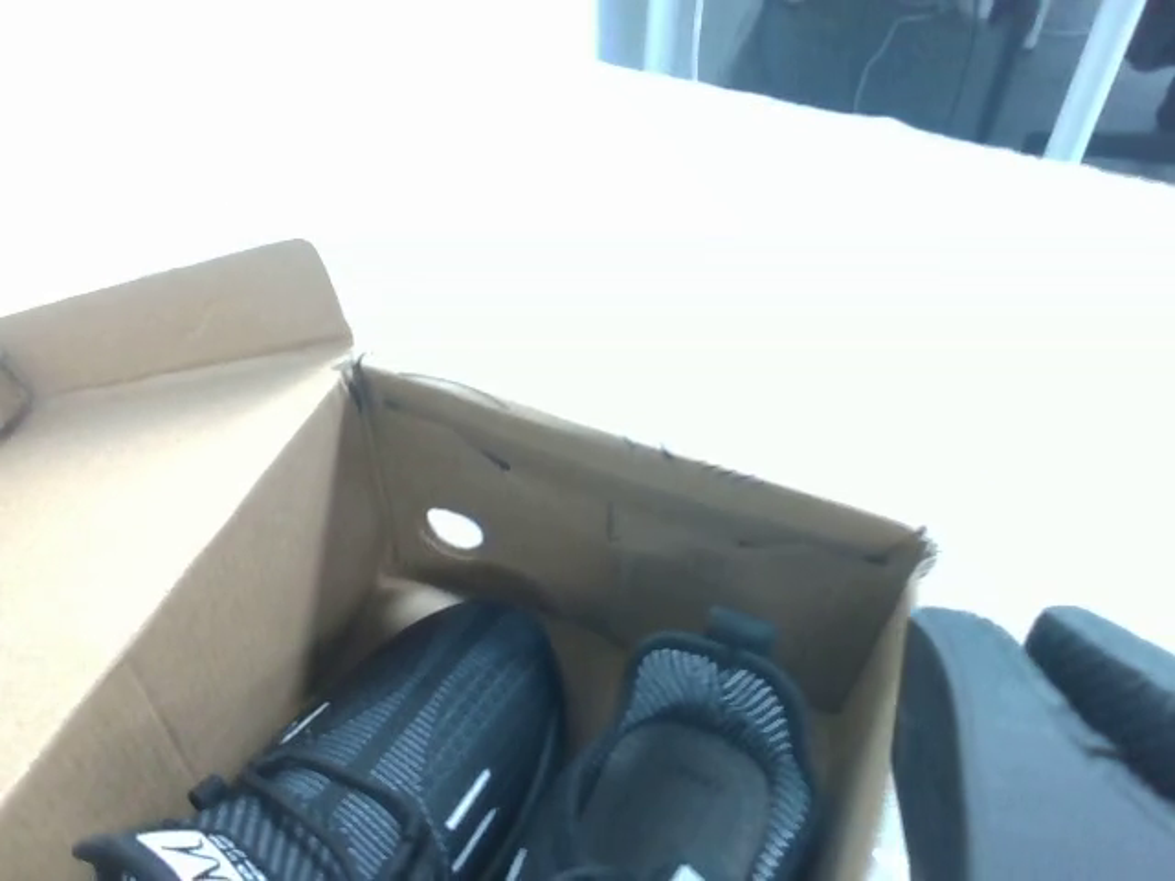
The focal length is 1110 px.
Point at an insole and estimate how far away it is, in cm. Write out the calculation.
Position in the image: (680, 797)
Opposite edges: (599, 779), (765, 834)
Apparent size = √((765 − 599)² + (834 − 779)²) = 175 px
Physical size ≈ 5.3 cm
Depth = focal length × physical size / apparent size = 1110 × 5.3 / 175 = 33.6 cm
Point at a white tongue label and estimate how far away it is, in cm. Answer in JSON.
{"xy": [193, 854], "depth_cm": 29.0}
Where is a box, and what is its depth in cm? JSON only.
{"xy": [230, 490], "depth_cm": 33.8}
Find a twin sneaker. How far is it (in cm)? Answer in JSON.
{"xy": [417, 775], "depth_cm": 35.1}
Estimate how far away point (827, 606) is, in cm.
37.7
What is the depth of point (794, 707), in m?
0.355
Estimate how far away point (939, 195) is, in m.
0.686
